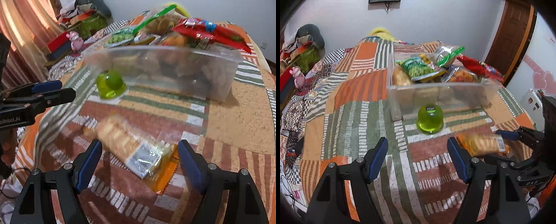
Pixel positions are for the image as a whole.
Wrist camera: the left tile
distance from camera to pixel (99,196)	10 cm
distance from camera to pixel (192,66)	11 cm
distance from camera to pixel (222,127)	12 cm
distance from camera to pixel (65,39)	84 cm
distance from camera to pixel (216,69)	9 cm
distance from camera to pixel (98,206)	9 cm
